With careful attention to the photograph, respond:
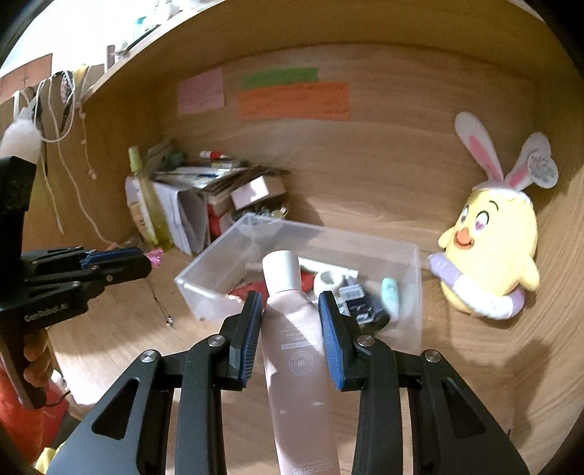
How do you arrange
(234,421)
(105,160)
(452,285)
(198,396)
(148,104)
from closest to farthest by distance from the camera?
(198,396) → (234,421) → (452,285) → (105,160) → (148,104)

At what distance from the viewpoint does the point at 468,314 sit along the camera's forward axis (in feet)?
0.775

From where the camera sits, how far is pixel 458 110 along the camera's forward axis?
0.213m

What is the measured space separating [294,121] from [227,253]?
24.2 centimetres

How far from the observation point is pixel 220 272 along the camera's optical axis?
0.301 m

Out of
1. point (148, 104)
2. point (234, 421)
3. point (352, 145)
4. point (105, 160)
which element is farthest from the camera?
point (148, 104)

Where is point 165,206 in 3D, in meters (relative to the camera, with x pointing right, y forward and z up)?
(-0.220, 0.361, 0.065)

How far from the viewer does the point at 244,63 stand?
0.310 m

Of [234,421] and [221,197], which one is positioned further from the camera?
[221,197]

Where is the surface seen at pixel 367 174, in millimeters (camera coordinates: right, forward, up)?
(130, 341, 112)

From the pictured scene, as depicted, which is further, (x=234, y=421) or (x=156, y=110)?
(x=156, y=110)

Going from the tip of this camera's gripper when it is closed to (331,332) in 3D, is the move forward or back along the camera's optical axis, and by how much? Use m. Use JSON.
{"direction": "back", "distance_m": 0.043}

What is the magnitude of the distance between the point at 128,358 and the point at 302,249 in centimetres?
30.2

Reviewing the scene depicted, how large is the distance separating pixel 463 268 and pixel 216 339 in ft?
0.879

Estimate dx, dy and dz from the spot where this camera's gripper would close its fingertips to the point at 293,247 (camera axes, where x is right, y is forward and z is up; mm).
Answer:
(7, 216, 30)

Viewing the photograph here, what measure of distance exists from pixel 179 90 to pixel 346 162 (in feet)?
1.343

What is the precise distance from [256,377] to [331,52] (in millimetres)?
450

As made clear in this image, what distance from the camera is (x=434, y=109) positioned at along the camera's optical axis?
23.2cm

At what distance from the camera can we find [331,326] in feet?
0.292

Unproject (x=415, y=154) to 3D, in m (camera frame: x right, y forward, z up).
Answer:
(0.194, 0.286, 0.135)

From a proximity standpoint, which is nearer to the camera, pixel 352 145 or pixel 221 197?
pixel 352 145

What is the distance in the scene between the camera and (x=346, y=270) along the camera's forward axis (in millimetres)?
314

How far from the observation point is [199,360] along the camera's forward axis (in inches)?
2.60

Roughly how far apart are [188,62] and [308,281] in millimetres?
464

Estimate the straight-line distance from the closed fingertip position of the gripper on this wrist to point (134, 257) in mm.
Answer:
123

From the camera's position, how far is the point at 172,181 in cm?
36.2

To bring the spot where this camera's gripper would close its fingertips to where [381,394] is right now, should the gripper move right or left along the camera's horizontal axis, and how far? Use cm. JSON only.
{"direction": "right", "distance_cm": 2.6}
